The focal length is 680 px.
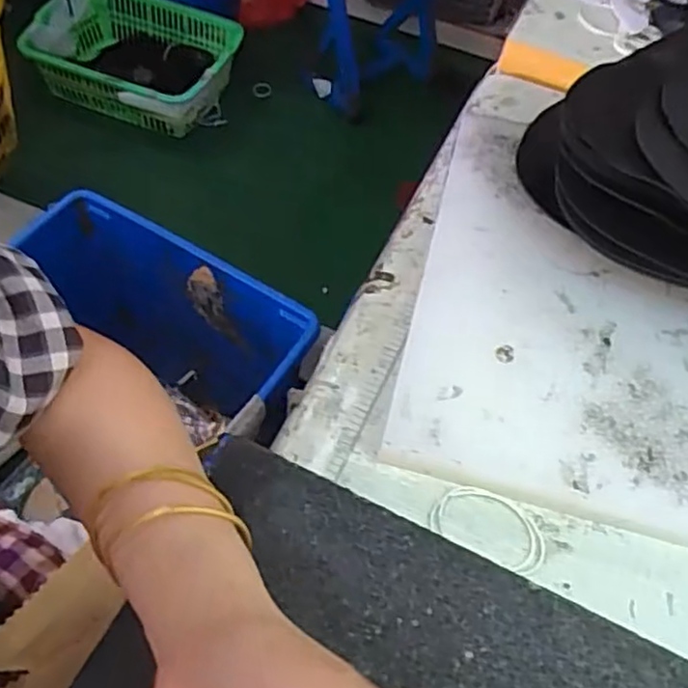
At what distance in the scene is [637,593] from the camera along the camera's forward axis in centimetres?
37.5

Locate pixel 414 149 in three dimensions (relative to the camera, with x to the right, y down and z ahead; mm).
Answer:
(156, -434, 1522)

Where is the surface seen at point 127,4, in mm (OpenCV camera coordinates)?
(-491, -771, 1535)

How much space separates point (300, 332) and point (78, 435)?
53.3cm

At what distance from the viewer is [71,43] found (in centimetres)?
154.3

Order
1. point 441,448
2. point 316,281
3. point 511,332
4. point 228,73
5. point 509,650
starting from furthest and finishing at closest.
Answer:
point 228,73, point 316,281, point 511,332, point 441,448, point 509,650

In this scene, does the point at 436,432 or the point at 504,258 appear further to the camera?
the point at 504,258

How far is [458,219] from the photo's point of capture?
481 millimetres

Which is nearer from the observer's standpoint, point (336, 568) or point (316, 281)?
point (336, 568)

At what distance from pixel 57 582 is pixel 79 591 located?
0.058ft

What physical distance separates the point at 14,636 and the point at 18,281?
0.232 metres

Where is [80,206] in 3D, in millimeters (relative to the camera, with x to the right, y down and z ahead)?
(-336, -174, 854)

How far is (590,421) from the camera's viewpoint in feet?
1.303

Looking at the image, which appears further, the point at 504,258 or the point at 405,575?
the point at 504,258

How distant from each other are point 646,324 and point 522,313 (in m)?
0.080

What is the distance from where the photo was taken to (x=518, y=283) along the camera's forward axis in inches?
17.52

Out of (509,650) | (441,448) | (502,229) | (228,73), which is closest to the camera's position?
(509,650)

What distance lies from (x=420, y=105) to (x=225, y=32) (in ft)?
1.529

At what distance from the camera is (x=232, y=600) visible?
23.0cm

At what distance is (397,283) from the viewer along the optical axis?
18.89 inches

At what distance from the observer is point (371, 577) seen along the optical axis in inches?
13.59

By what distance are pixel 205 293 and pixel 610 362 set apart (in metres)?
0.572

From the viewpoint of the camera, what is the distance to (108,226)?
858 millimetres
